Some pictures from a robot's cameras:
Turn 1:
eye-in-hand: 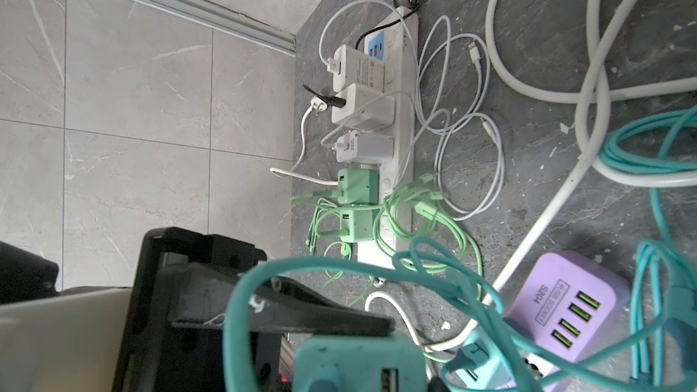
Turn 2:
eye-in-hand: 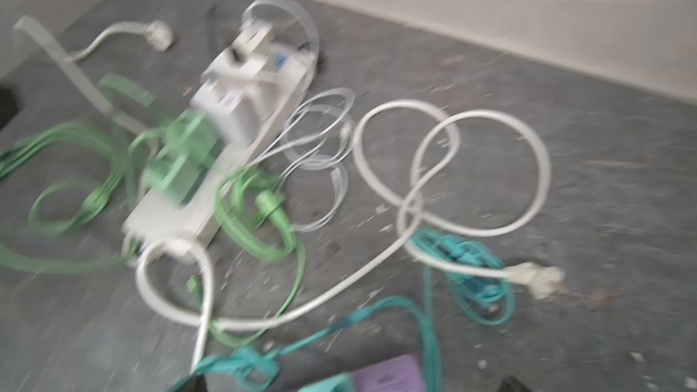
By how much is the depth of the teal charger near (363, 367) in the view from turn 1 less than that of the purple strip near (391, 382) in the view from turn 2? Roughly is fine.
0.16 m

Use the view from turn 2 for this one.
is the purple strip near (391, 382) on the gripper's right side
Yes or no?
Yes

